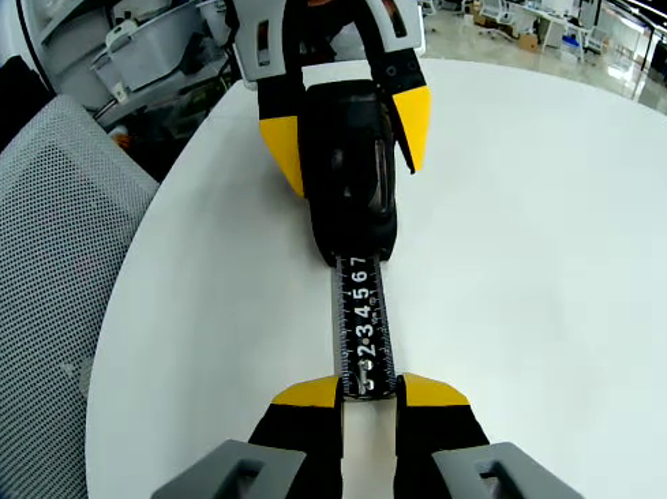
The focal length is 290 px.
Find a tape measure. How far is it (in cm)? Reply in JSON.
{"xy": [363, 329], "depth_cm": 12.8}
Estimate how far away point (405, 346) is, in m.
0.135
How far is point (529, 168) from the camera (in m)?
0.216
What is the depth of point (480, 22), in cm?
303.5
